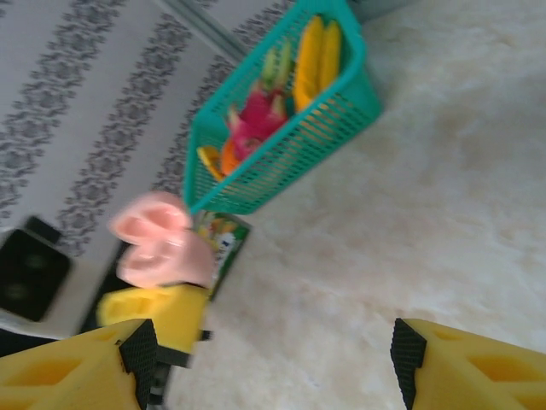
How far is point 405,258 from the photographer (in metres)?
0.340

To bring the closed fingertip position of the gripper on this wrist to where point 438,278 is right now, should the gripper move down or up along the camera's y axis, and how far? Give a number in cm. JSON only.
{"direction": "down", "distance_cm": 2.9}

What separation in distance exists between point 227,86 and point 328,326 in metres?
0.460

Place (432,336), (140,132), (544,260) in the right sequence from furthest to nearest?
(140,132) → (544,260) → (432,336)

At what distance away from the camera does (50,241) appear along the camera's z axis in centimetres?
19.9

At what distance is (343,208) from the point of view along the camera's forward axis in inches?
16.88

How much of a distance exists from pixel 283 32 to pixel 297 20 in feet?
0.090

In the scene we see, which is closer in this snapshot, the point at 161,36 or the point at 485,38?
the point at 485,38

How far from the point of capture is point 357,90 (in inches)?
15.33

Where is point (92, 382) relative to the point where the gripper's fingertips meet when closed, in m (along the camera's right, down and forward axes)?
(-0.035, -0.002, -0.030)

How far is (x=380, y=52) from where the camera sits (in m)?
0.496

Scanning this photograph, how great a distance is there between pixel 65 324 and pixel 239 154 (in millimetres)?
377

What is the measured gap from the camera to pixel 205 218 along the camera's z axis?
64.4 centimetres

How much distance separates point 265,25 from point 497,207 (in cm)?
57.0

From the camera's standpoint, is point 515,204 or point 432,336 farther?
point 515,204

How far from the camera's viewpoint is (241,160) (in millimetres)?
527

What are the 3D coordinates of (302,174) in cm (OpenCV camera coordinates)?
(4.4, -5.1, 51.1)

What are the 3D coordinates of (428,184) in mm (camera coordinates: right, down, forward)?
(165, -26, 354)

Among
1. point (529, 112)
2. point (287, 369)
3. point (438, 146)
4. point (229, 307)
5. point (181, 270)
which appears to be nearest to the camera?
point (181, 270)

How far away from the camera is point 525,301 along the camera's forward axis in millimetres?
254

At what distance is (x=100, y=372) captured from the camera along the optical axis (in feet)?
0.216

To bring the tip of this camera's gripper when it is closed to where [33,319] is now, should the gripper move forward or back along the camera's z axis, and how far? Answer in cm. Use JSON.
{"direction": "forward", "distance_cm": 7.9}

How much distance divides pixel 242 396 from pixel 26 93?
601mm

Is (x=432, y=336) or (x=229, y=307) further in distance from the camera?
(x=229, y=307)

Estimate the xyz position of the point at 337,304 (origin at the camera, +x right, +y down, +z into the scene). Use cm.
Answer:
(7.2, 10.8, 37.8)

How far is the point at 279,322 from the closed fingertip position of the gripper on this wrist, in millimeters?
356

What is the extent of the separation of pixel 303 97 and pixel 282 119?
0.047 metres
